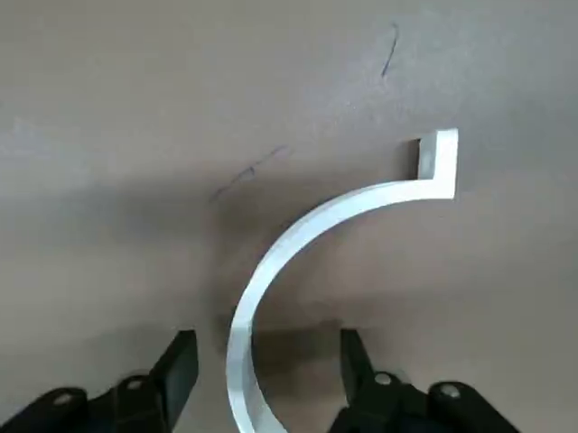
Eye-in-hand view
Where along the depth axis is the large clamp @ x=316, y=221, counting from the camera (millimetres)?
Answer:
122 millimetres
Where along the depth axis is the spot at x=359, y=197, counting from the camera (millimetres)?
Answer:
121 millimetres
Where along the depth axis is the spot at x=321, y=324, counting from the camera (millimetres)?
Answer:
159 millimetres
